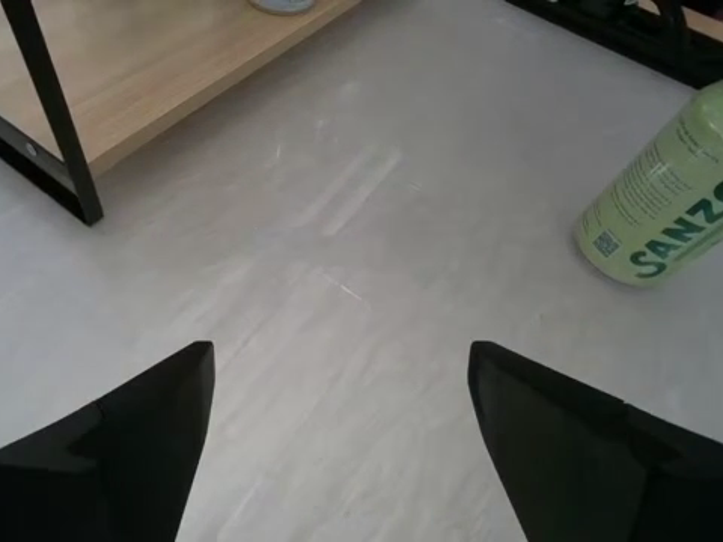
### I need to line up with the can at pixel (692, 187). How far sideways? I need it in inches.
Roughly 7.6 in right.

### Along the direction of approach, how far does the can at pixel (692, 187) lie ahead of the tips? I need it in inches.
Close to 5.9 in.

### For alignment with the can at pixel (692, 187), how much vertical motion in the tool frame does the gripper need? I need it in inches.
Go 0.5 in up.

